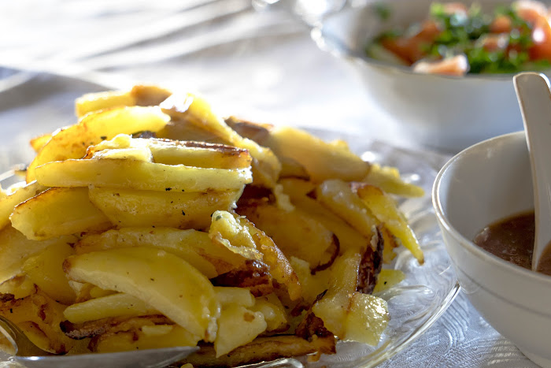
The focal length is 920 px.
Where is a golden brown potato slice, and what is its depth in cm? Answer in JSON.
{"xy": [138, 175], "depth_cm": 35.1}
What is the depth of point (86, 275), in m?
0.342
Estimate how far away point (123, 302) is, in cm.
34.4
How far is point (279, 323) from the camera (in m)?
0.350
